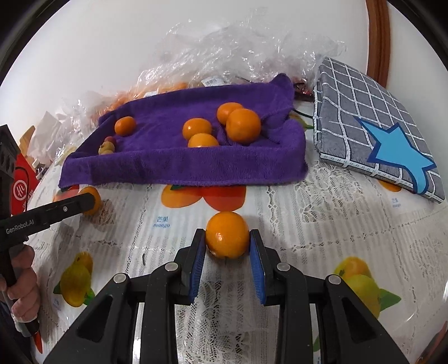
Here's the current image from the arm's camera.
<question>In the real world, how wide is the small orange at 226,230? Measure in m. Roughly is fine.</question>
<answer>0.03m</answer>
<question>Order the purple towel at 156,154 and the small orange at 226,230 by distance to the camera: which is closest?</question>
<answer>the small orange</answer>
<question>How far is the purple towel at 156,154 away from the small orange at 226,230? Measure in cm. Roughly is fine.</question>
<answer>10cm</answer>
